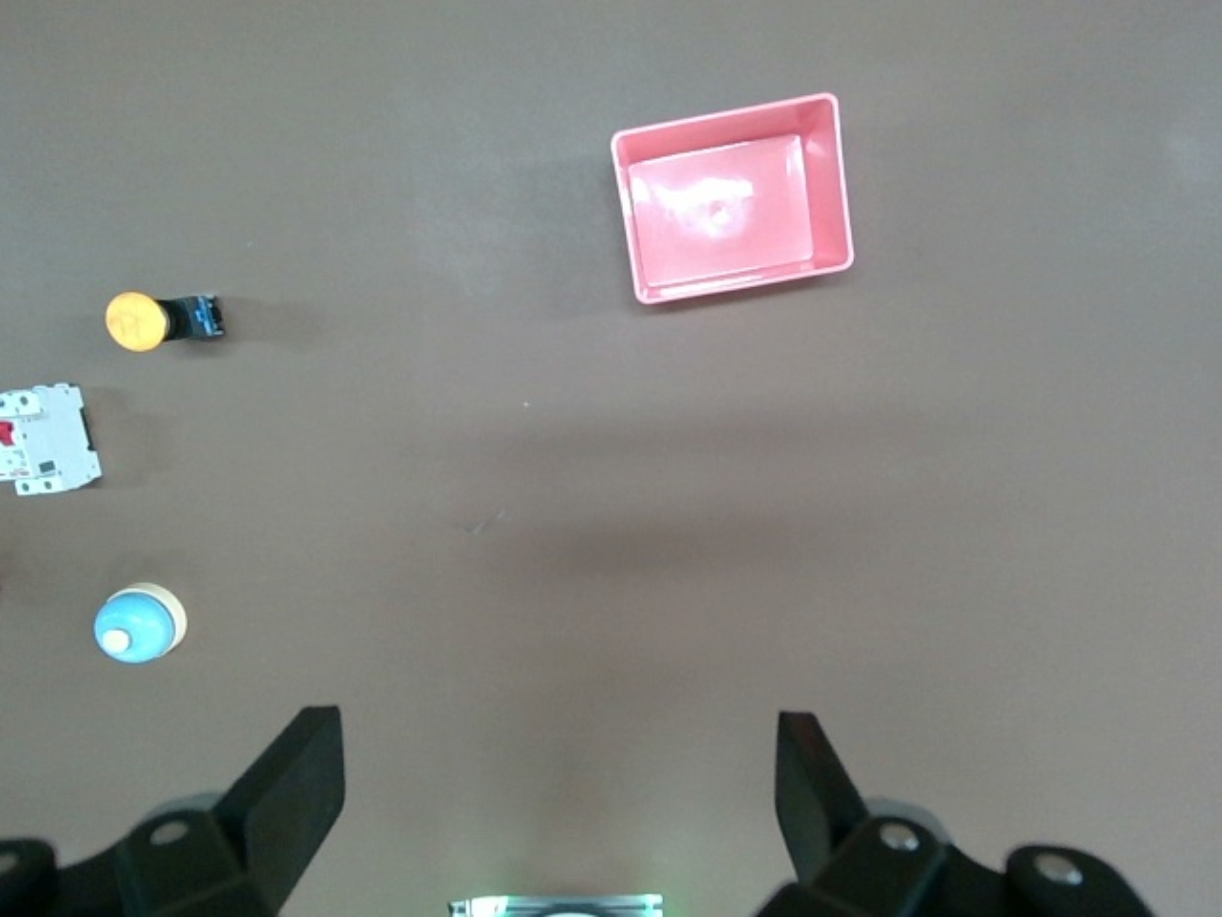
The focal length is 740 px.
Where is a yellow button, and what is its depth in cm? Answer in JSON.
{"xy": [138, 323], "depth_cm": 49.1}
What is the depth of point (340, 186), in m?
0.54
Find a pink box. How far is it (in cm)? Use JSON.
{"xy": [732, 195], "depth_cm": 53.7}
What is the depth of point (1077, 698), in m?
0.62
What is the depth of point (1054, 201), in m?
0.54
